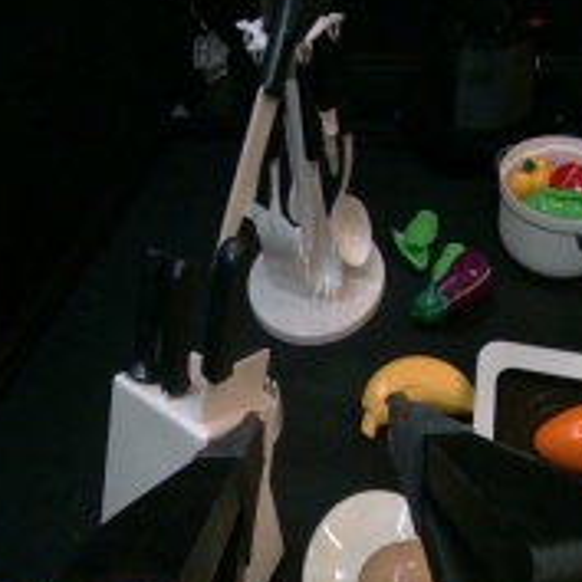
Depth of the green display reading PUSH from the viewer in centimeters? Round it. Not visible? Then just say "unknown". unknown
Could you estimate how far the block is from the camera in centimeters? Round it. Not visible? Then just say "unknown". Roughly 25 centimetres.
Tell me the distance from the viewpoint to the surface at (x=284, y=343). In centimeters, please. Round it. Roughly 45 centimetres.
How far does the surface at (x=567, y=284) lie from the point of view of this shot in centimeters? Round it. Roughly 44 centimetres.
